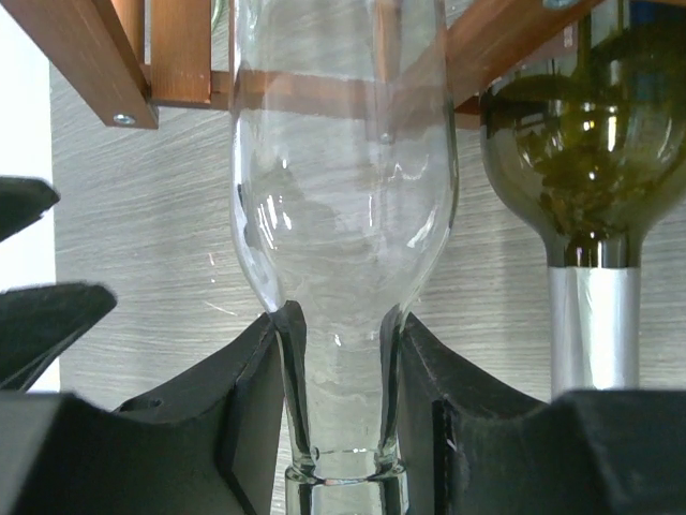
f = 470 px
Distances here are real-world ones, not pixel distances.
> How distant is pixel (184, 49) from pixel (391, 100)?
about 8.5 cm
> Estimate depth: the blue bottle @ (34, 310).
not in frame
> Any wine rack in view?
yes
